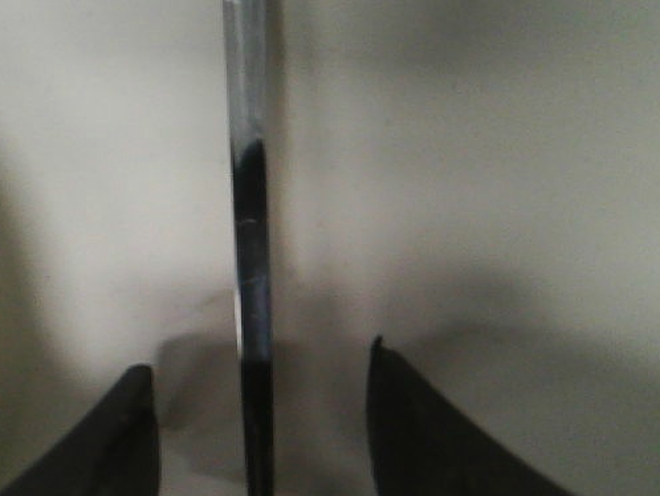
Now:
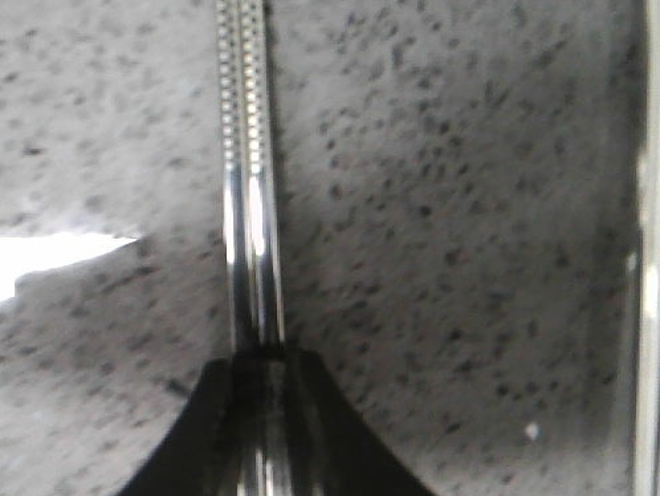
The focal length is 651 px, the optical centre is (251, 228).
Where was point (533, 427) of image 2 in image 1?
out of view
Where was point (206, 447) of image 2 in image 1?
on the gripper
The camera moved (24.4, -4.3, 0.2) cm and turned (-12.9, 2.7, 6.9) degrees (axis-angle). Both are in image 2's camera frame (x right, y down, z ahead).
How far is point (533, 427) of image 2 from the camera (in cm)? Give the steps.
In image 1: out of view, so can't triangulate
Depth: about 12.6 cm
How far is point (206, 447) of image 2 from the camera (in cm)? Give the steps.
In image 1: it moves with the camera, so can't triangulate
Depth: about 8.3 cm
